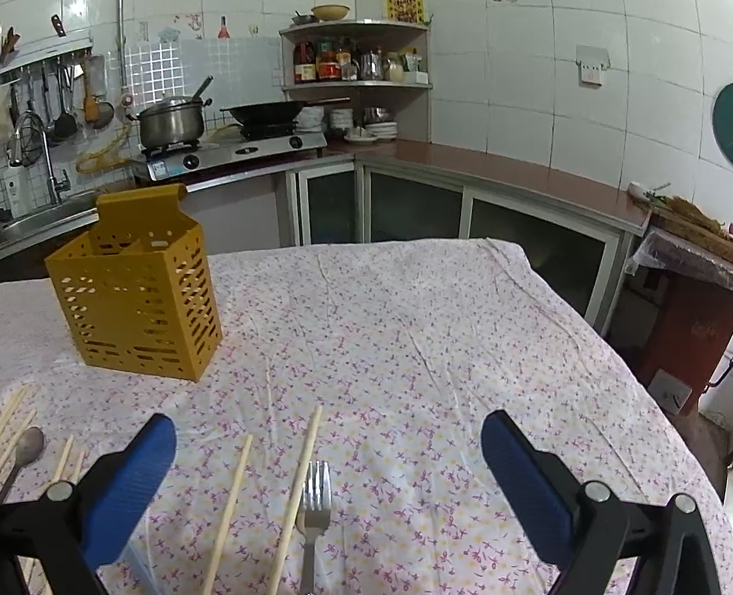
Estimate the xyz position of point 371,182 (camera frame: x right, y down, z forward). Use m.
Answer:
(0.025, -0.479, 1.495)

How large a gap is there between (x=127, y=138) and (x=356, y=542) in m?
1.694

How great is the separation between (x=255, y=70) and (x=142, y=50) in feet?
1.944

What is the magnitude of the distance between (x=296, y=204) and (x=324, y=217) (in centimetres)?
15.8

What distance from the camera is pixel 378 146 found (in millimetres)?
1641

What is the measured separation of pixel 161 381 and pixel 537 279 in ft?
1.613

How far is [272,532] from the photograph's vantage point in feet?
0.648

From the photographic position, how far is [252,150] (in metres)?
1.214

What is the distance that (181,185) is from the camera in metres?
0.313

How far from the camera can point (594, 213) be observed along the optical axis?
850 mm

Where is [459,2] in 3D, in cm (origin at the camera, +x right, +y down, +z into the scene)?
(49.8, -142.4, 133.5)

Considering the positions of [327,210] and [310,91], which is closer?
[327,210]

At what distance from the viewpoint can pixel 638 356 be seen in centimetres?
120.5

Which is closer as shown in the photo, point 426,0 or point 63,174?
point 63,174

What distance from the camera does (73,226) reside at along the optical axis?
0.798 m

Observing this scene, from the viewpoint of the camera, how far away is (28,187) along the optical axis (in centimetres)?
97.9

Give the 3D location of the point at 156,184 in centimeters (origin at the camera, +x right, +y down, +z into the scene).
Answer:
(-67.9, -37.8, 103.3)

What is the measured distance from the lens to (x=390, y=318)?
1.344 ft

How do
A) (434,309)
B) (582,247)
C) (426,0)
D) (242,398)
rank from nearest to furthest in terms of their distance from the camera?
1. (242,398)
2. (434,309)
3. (582,247)
4. (426,0)

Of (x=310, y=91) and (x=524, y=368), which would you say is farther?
(x=310, y=91)

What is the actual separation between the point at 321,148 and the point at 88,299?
1.403 m

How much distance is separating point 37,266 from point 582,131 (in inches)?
80.90

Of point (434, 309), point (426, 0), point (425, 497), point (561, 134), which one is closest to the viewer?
point (425, 497)
